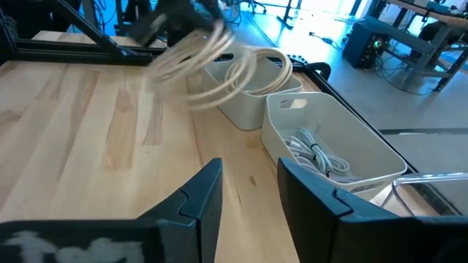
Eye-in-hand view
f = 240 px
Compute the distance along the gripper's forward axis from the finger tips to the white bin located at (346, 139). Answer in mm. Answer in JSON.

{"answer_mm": 275}

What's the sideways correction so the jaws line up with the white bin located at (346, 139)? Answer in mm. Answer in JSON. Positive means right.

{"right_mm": 183}

